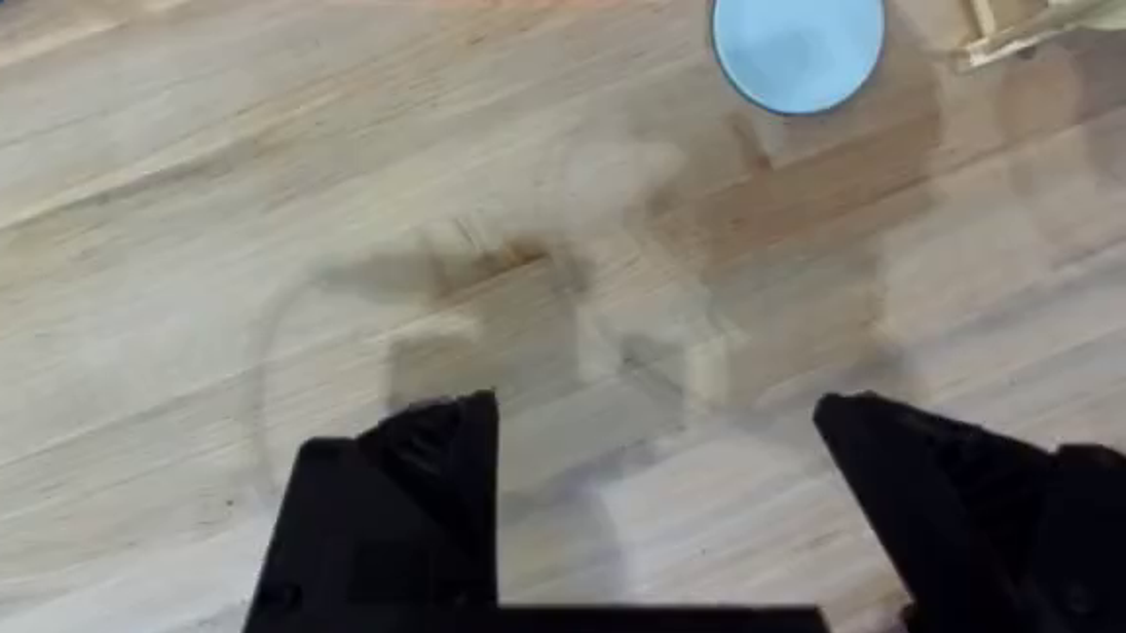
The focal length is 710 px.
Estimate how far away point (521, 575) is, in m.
0.48
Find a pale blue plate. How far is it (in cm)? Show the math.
Pixel: (797, 47)
Edges: (715, 57), (879, 57)
Span in pixels = 879 − 715 = 164 px
Real span ≈ 11.1 cm
Distance = focal length × real span / span in pixels = 710 × 11.1 / 164 = 48.1 cm
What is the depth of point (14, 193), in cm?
44.4
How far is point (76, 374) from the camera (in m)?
0.45
